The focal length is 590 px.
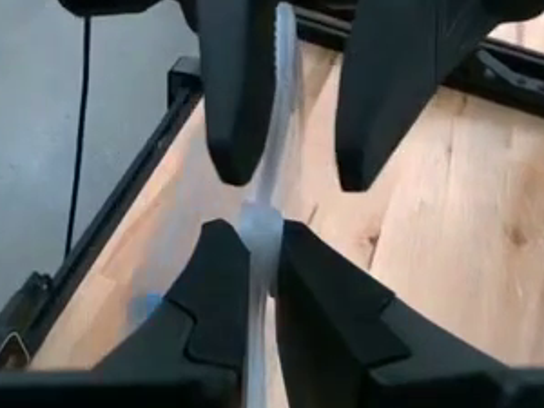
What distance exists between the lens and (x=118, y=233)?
44.2cm

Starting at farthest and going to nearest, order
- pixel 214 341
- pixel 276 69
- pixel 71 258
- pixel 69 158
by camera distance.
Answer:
pixel 69 158 > pixel 71 258 > pixel 276 69 > pixel 214 341

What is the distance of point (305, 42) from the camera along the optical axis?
612mm

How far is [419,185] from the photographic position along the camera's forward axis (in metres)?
0.52

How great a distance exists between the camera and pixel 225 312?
0.236ft

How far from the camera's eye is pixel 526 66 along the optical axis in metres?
0.61

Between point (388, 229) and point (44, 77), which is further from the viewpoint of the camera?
point (44, 77)

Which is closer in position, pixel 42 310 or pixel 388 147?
pixel 388 147

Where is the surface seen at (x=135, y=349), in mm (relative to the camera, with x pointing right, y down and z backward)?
(-15, 15, -63)

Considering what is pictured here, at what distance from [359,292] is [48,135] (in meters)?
1.46

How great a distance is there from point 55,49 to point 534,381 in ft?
5.74

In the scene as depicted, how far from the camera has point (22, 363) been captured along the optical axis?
35.8 cm

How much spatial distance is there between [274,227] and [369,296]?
0.095ft

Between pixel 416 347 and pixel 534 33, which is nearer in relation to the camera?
pixel 416 347

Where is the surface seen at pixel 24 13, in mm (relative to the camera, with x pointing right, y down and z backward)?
(-757, -581, -1684)

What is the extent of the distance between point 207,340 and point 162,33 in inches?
68.94

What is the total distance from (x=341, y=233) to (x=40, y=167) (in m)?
1.07

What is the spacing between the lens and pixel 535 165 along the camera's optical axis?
0.55 m

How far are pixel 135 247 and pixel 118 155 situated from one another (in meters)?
1.02

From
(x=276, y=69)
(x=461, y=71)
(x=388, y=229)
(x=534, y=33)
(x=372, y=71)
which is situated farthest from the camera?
(x=534, y=33)

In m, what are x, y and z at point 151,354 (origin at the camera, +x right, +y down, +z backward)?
(-0.013, 0.016, -0.062)

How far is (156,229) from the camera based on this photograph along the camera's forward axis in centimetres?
45.0

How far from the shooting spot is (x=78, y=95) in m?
1.50
